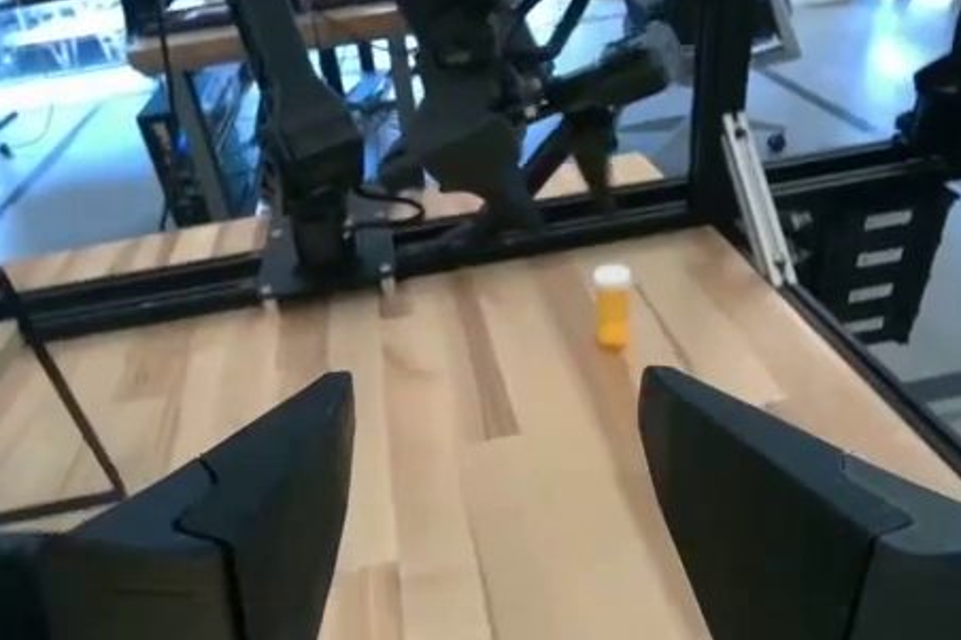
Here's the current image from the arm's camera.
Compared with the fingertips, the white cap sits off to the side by twelve centimetres right.
